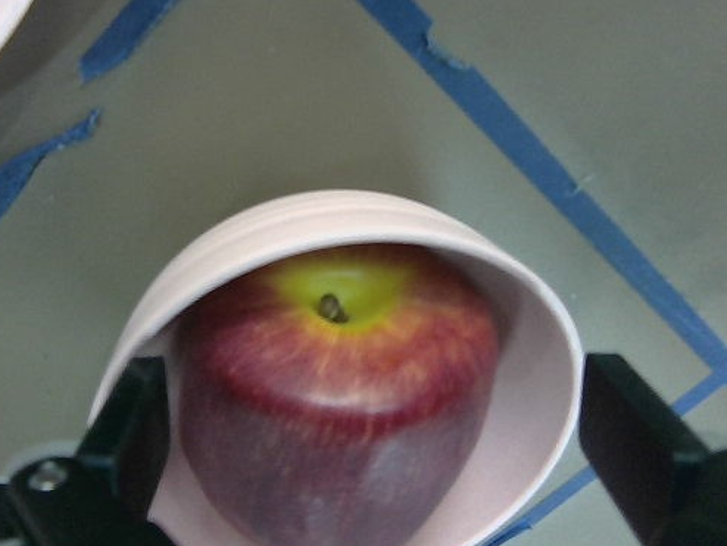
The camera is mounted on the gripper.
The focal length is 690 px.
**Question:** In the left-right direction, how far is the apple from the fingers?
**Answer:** Left by 0.8 cm.

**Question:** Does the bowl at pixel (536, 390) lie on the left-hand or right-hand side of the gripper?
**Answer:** Right.

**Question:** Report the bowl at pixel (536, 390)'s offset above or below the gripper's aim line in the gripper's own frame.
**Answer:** Down by 1.3 cm.

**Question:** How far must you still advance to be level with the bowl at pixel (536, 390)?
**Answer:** 1.9 cm.

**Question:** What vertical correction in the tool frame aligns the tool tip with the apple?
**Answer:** Up by 0.8 cm.

